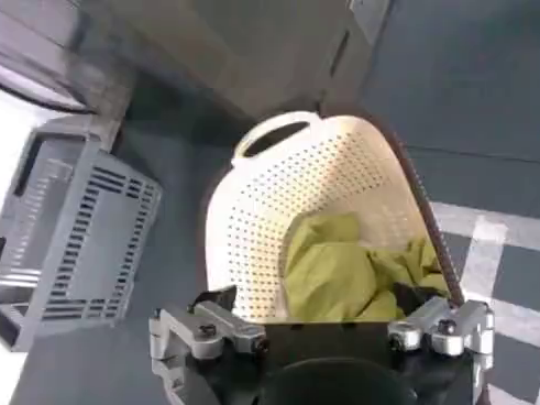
Question: Which is farther from the spot the photo was taken from, the spot at pixel (28, 289) or the spot at pixel (36, 110)?
Answer: spot at pixel (36, 110)

Question: Camera distance of the spot at pixel (4, 326)? Measure in mm. Number only.
Answer: 540

Question: How far does the camera sit from the spot at pixel (503, 304)? Measure in mm. Number only.
Answer: 353

Question: Tell me the distance from the viewpoint to the spot at pixel (502, 380). Measure in mm. Number only.
Answer: 337

Question: Which one's nearer, the spot at pixel (471, 285) or the spot at pixel (20, 316)?
Answer: spot at pixel (471, 285)

Question: Tell me how far it is between the spot at pixel (36, 110) and the spot at pixel (471, 285). Measure in mm. Number only.
Answer: 801

Question: How far is the spot at pixel (20, 316) to the spot at pixel (502, 380)? Measure in mm. Number only.
Answer: 637

